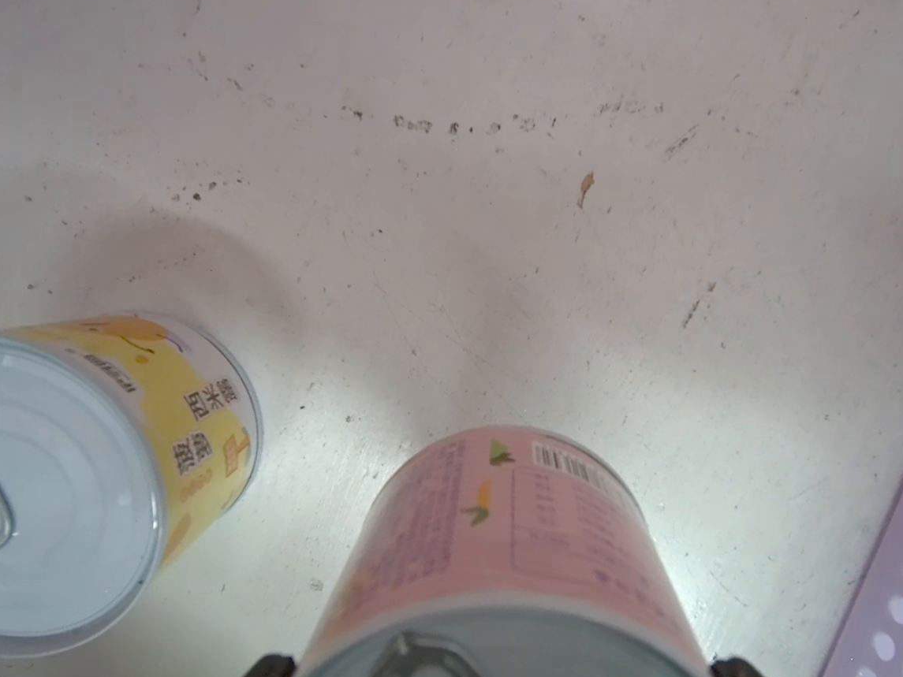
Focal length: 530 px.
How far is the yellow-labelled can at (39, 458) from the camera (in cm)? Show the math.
True span ≈ 7.3 cm
Edge pixels: (25, 328), (60, 651)
Span in pixels = √((60 − 25)² + (651 − 328)²) = 325 px
Distance from the camera = focal length × true span ÷ span in pixels = 530 × 7.3 ÷ 325 = 11.9 cm
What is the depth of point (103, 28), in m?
0.158
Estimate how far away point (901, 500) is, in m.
0.206
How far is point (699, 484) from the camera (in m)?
0.203
